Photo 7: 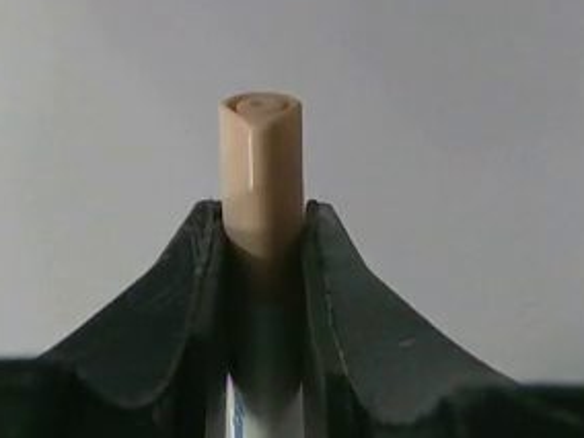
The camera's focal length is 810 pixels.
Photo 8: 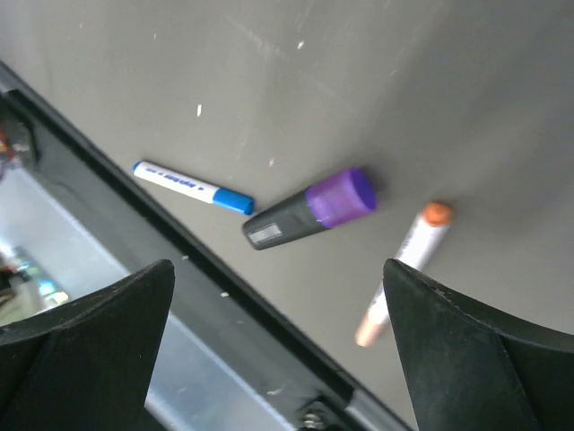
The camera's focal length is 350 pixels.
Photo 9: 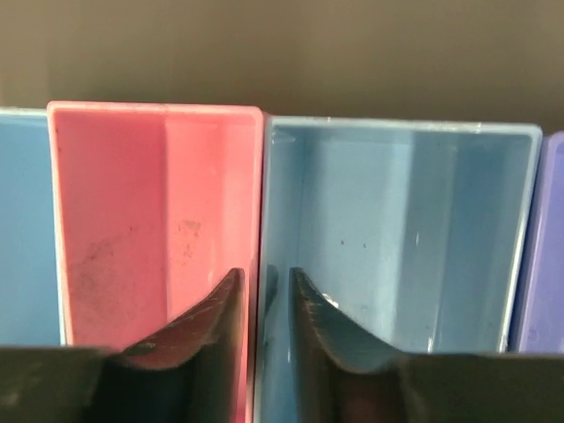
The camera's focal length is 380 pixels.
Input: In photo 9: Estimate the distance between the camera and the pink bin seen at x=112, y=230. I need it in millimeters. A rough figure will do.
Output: roughly 162 mm
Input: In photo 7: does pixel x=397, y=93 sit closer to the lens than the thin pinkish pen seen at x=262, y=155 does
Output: no
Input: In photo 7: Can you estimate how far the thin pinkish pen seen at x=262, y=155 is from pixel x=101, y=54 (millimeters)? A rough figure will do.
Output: roughly 464 mm
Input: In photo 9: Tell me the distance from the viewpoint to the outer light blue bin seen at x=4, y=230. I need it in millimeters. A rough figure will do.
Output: roughly 188 mm
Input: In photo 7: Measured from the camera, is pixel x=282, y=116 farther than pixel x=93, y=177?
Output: no
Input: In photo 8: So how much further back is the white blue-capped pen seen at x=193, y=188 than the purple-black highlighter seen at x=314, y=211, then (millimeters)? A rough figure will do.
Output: roughly 67 mm
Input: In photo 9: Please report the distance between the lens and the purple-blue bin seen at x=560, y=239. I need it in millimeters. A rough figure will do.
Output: roughly 159 mm
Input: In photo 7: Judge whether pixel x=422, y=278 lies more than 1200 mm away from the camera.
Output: no
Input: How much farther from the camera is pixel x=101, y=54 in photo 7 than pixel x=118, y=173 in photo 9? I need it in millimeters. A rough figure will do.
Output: 383 mm
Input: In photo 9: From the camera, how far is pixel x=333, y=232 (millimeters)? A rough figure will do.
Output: roughly 181 mm
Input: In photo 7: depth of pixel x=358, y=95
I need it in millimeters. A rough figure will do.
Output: roughly 578 mm
